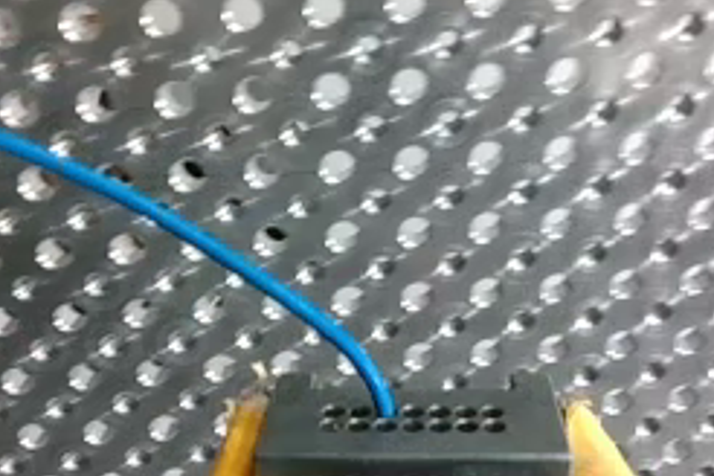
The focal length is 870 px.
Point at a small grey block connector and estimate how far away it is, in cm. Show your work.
Pixel: (457, 462)
Edge pixels: (256, 449), (567, 449)
Size in pixels = 567 − 256 = 311 px
Real size ≈ 4.1 cm
Distance = focal length × real size / size in pixels = 870 × 4.1 / 311 = 11.5 cm
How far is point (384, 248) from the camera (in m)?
0.244
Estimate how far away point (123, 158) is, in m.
0.231
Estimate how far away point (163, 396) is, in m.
0.265
